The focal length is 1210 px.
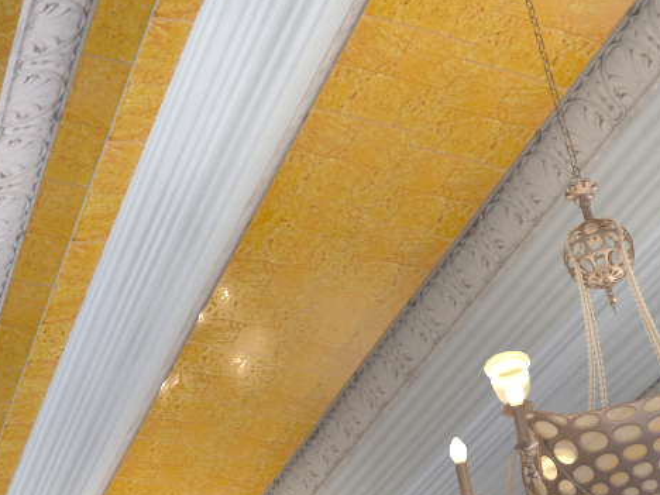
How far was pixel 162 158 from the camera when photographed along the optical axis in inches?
158

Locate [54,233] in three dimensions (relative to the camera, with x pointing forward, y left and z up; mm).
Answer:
(3427, 777, 37)

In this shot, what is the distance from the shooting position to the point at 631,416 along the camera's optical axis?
9.41 feet

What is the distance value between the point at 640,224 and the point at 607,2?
81cm

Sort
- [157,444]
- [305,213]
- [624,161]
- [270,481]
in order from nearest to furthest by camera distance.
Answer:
[624,161] < [305,213] < [157,444] < [270,481]

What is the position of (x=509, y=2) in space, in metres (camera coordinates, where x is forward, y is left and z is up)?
(4.37, -0.61, 0.81)

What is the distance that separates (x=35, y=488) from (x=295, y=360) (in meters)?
1.39

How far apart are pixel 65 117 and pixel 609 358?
9.44ft

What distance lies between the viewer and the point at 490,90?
467 centimetres

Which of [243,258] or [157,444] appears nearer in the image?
[243,258]

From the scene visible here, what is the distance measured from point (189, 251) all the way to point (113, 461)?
6.77 feet

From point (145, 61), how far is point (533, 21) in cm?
170

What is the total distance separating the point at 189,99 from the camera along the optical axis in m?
3.83

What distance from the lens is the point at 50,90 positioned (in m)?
3.00

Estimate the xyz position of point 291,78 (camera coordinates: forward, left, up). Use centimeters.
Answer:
(387, 12, 51)

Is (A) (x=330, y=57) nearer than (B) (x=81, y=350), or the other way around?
(A) (x=330, y=57)

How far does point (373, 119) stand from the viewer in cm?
471

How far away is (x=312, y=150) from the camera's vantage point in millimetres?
4795

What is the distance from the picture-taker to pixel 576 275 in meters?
3.47

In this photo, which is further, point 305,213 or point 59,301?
point 305,213

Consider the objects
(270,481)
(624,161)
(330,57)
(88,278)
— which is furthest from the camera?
(270,481)

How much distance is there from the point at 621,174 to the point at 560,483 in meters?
1.91

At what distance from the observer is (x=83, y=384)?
4.94m
